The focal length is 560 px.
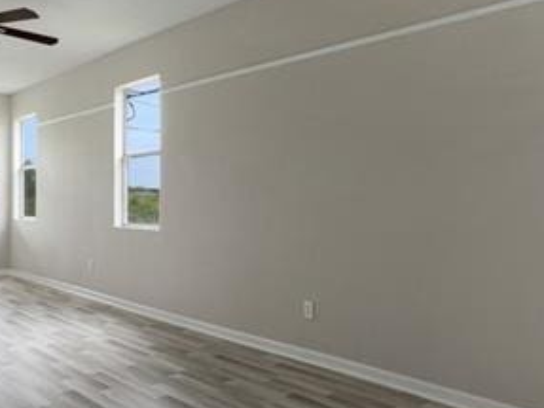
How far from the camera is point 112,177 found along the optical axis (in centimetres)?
623

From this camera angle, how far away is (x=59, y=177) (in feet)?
23.8

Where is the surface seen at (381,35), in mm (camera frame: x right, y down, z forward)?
(708, -1109, 3750)

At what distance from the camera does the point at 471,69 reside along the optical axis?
3.35m

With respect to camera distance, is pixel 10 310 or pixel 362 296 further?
pixel 10 310

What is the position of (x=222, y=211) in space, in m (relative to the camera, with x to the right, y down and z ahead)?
(-0.44, 0.06, 4.88)

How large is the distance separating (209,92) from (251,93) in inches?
21.7

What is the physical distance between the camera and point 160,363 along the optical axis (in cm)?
412

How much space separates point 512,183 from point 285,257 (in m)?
1.77

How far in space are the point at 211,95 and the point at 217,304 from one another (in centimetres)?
185

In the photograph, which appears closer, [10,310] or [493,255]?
[493,255]

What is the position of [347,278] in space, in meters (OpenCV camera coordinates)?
(0.51, 0.51, 3.96)

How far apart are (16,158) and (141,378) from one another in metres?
6.04

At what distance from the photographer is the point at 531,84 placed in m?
3.11

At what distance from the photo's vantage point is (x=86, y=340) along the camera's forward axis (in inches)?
186

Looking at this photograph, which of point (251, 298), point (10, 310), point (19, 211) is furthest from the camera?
point (19, 211)

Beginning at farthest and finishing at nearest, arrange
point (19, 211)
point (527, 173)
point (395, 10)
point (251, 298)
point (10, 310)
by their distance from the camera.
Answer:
point (19, 211)
point (10, 310)
point (251, 298)
point (395, 10)
point (527, 173)

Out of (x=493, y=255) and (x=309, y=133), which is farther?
(x=309, y=133)

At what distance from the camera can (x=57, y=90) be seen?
289 inches

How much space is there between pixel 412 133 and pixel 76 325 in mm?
3583

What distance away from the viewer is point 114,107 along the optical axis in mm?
6231

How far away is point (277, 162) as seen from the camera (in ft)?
14.5

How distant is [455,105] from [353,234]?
108cm
